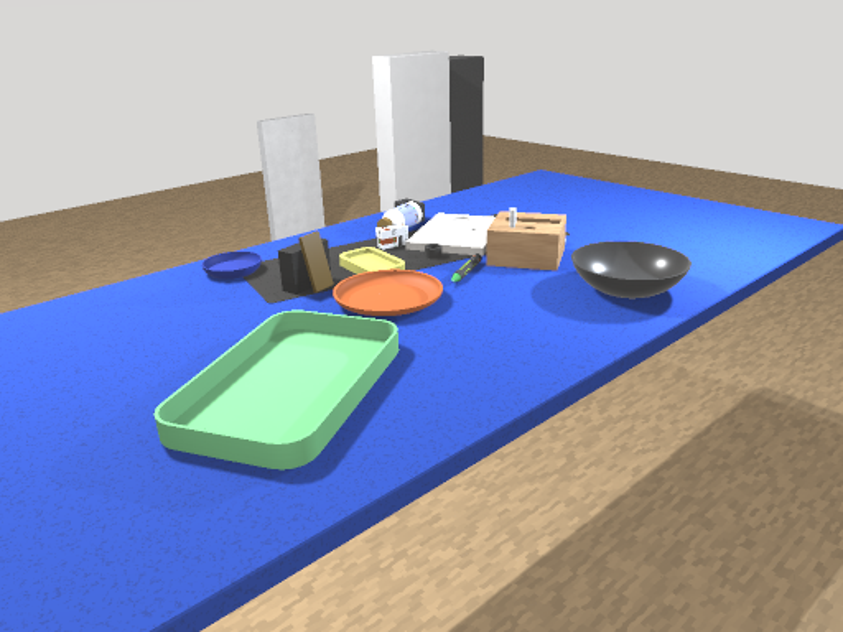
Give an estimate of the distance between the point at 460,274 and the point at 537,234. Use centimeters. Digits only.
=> 15
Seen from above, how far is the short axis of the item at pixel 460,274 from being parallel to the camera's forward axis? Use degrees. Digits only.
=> 66
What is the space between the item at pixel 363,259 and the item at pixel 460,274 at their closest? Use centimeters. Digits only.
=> 9
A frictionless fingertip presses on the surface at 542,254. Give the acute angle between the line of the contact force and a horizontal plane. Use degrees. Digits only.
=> 0
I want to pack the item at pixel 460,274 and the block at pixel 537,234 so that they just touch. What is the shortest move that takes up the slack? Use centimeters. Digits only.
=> 1
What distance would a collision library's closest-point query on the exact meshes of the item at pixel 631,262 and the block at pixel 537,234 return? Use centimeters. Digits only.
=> 4
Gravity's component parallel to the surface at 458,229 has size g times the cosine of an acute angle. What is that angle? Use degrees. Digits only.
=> 89
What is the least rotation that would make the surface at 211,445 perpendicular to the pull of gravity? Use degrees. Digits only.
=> 90
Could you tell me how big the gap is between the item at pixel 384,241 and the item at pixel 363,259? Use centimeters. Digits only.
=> 4
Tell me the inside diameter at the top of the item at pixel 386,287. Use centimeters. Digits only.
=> 16
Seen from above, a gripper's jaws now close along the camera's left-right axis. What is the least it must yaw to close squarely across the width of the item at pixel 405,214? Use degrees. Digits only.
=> 34
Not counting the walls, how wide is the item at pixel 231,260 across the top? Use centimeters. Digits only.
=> 10
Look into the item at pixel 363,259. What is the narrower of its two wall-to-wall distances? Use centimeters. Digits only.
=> 6
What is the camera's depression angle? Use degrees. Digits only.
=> 24
